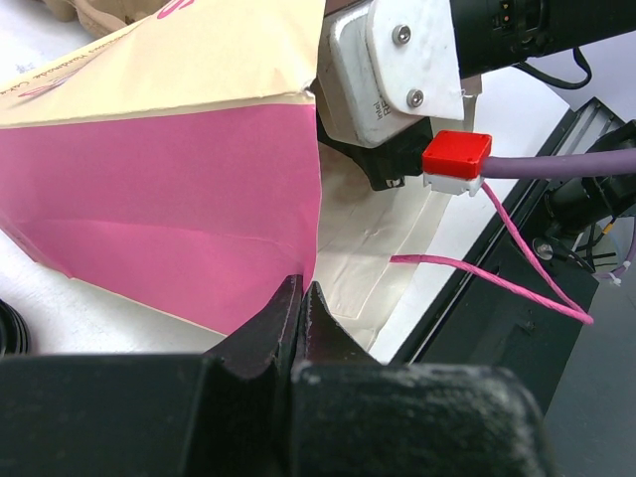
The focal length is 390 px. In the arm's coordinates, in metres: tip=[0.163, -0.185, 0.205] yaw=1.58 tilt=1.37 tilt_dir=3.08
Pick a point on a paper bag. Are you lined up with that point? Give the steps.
Paper bag: pixel (160, 169)
Spot straight below the gripper: (302, 288)
Gap right in the picture ≈ -0.058 m
Gap up in the picture ≈ 0.035 m
Picture right, in the arm's axes = (cos(yaw), sin(yaw)) = (cos(1.58), sin(1.58)) = (-0.009, 1.000)
Picture up, in the arm's axes = (-sin(yaw), cos(yaw)) = (-1.000, -0.009)
Move = gap right · picture right + gap up · picture up = -0.058 · (-0.009, 1.000) + 0.035 · (-1.000, -0.009) = (-0.034, -0.058) m
Target = tip + move = (0.163, -0.185) + (-0.034, -0.058) = (0.129, -0.243) m
Length of the move = √((-0.034)² + (-0.058)²) = 0.067 m
Lined up (within 0.02 m)? 0.067 ≥ 0.02, so no
